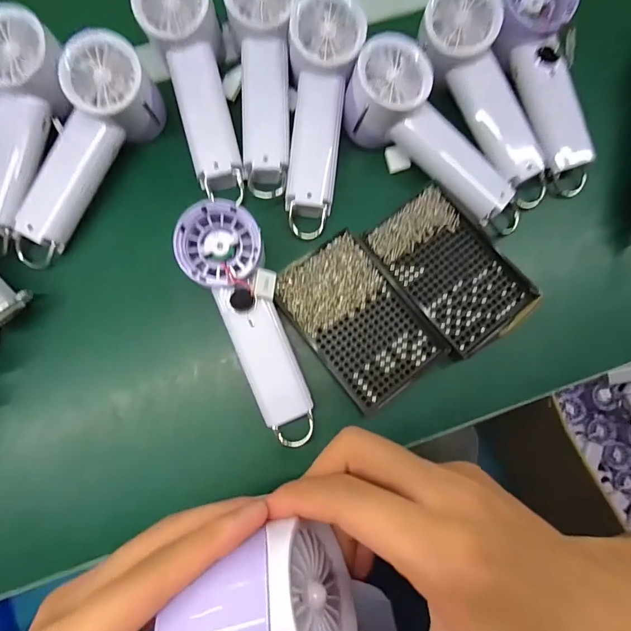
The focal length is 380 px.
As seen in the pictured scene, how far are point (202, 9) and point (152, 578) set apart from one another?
393 mm

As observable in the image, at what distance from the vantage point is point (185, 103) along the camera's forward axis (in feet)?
1.071

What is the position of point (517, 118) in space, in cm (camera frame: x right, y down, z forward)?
(17.8, -17.4, 33.2)

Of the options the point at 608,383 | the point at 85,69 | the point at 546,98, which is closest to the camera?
the point at 85,69

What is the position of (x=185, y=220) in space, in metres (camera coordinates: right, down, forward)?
(-0.098, -0.071, 0.283)

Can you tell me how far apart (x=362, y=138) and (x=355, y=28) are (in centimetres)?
8.4

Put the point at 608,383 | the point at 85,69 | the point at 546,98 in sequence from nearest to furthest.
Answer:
the point at 85,69
the point at 546,98
the point at 608,383

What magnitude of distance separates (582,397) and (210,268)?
3.218ft

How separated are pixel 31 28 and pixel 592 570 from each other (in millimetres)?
494

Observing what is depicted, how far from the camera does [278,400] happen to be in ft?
0.988

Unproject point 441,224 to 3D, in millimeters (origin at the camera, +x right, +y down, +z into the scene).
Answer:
(112, -81, 334)

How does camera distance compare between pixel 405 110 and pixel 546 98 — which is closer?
pixel 405 110

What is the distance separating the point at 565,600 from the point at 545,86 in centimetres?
38.9

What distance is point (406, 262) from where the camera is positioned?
331 millimetres

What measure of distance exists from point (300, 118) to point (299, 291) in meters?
0.154

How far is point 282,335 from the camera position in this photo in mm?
304

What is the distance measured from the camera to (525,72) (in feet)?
1.132

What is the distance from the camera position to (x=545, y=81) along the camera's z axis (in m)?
0.339

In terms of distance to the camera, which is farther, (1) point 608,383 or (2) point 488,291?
(1) point 608,383

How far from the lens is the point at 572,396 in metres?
0.907

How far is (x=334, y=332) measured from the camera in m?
0.321

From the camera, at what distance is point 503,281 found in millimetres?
329

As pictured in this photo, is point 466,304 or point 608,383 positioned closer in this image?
point 466,304
